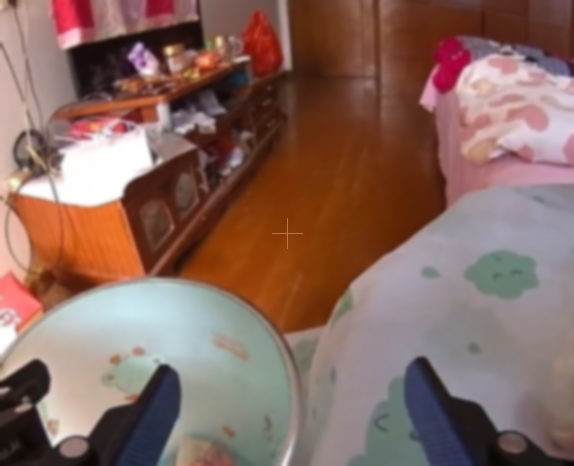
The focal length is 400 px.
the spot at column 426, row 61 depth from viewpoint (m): 3.0
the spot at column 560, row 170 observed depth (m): 0.7
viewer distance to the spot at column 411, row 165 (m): 1.9
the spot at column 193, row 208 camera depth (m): 1.4
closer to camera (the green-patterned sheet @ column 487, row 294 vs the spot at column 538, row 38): green-patterned sheet @ column 487, row 294
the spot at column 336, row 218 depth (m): 1.5
